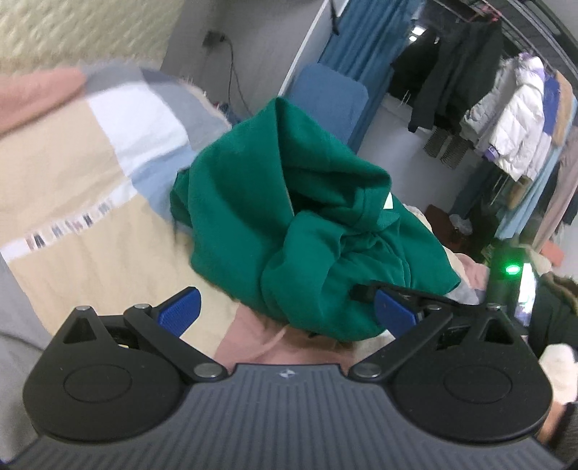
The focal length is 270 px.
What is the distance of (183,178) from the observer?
391 millimetres

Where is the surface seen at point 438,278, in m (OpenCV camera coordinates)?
(0.270, 0.085, 0.438)

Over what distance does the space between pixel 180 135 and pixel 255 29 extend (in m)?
1.068

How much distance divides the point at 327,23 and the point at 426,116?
852 millimetres

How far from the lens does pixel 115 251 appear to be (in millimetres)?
296

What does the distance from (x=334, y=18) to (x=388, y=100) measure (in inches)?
35.11

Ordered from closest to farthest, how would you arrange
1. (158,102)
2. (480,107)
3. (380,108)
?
1. (158,102)
2. (480,107)
3. (380,108)

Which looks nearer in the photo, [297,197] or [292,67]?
[297,197]

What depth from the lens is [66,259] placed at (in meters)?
0.238

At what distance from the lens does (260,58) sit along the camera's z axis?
3.952 ft

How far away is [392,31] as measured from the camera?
1.677m

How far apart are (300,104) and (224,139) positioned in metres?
1.114

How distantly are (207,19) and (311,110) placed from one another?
2.401ft

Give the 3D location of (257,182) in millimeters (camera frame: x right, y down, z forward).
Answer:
(-41, -63, 341)

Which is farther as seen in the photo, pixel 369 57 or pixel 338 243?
pixel 369 57

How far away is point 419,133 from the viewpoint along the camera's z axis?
2119mm

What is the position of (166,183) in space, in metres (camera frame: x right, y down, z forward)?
(-0.221, -0.089, 0.453)

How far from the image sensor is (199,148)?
53.5 cm

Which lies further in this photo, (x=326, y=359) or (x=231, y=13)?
(x=231, y=13)

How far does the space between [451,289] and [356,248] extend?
216 mm

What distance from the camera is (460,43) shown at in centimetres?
100.1

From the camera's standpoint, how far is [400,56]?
5.034 feet

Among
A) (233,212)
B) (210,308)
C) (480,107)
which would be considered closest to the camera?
(210,308)
